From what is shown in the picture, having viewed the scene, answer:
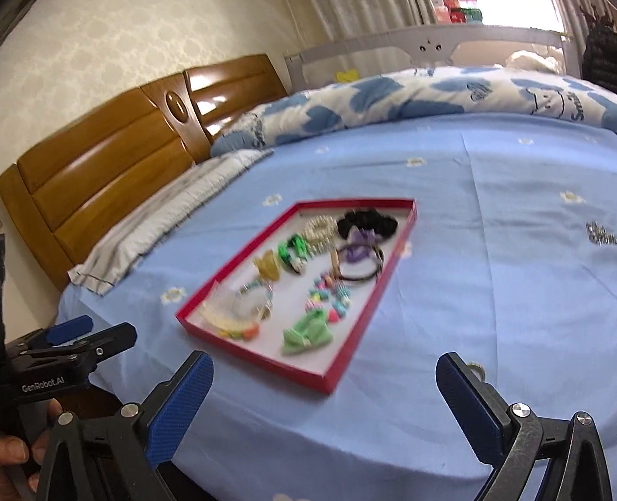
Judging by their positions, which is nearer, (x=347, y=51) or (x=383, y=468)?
(x=383, y=468)

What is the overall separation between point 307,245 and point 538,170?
1.542 ft

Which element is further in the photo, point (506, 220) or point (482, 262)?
point (506, 220)

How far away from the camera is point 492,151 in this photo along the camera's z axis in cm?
47.3

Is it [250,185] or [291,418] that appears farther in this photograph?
[250,185]

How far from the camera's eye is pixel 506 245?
258 mm

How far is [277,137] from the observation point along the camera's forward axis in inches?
40.04

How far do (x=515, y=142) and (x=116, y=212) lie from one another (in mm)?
1329

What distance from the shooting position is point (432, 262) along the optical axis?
27.8cm

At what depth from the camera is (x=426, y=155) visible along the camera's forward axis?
53.9cm

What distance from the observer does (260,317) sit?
285 mm

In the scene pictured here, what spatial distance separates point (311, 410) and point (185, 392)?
12.9 cm

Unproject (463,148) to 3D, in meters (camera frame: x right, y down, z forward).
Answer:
(0.360, -0.252, 0.529)

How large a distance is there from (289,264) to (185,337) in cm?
16.2

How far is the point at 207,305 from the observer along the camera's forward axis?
0.981 feet

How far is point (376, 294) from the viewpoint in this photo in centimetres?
24.4

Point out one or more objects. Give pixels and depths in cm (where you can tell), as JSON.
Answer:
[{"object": "green bow clip", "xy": [308, 336], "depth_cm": 22.8}, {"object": "red-rimmed tray", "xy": [361, 321], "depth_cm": 22.1}, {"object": "small ring", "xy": [477, 371]}]

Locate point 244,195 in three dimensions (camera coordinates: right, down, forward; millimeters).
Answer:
(-170, -148, 691)
